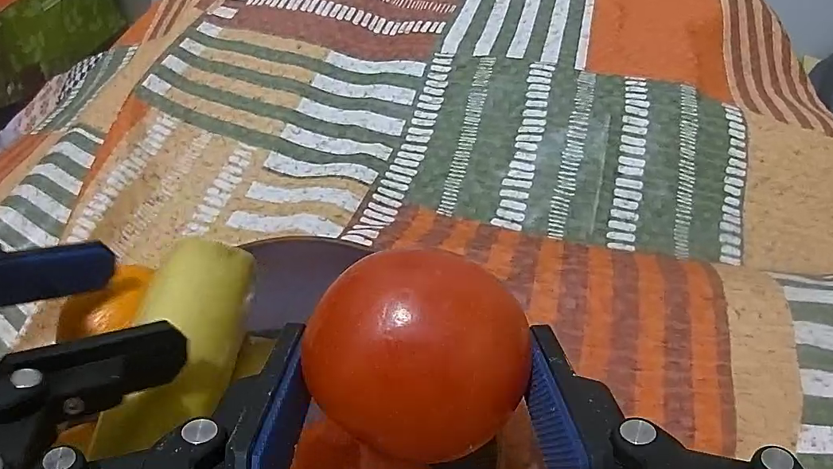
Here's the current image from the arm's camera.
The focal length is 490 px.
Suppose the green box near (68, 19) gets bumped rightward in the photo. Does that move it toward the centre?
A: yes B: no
A: yes
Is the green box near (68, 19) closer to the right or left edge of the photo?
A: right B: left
B: left
